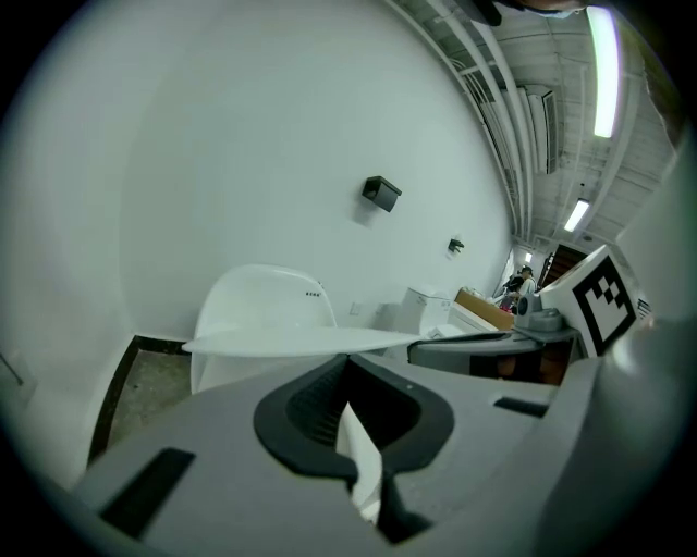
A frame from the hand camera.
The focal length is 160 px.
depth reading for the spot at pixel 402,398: 6 cm.
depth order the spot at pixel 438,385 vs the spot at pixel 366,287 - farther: The spot at pixel 366,287.
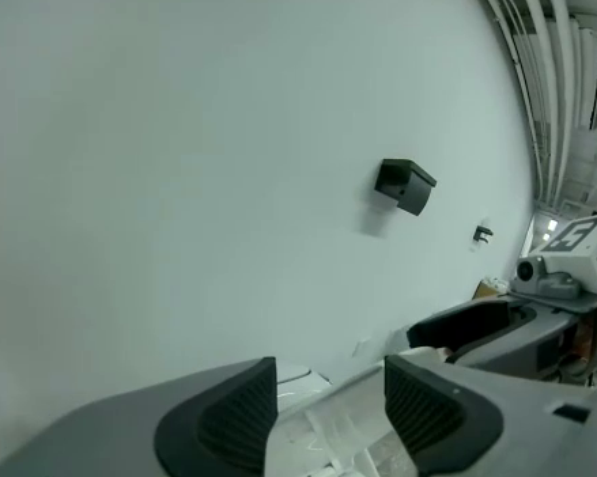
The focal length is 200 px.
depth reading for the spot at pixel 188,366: 48 cm.
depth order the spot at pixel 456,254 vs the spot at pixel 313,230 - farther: The spot at pixel 456,254.
